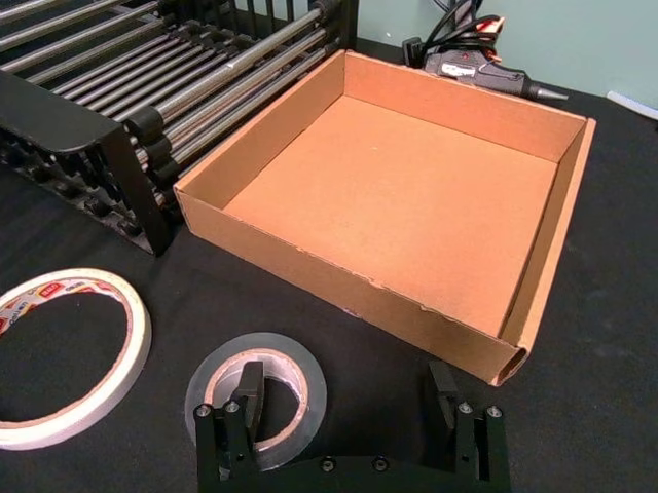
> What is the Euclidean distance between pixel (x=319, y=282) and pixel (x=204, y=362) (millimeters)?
70 millimeters.
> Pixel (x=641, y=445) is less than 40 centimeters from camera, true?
Yes.
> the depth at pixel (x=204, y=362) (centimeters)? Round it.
19 centimeters.
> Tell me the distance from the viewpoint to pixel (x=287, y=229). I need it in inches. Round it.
10 inches.
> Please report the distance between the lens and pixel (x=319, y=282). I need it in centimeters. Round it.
22 centimeters.
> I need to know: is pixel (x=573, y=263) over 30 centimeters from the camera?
No.
